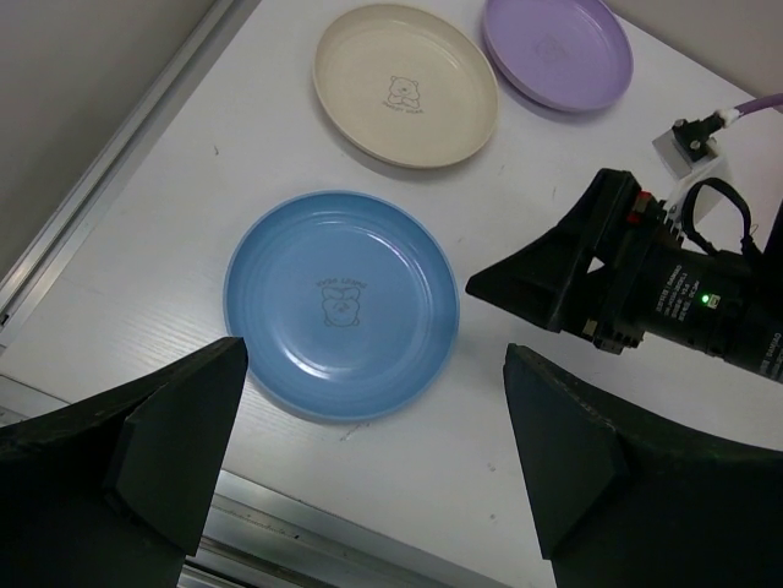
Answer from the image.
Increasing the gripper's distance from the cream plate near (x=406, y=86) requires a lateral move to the left.
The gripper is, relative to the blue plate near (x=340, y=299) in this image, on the right.
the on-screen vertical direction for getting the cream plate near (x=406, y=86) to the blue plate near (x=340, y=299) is down
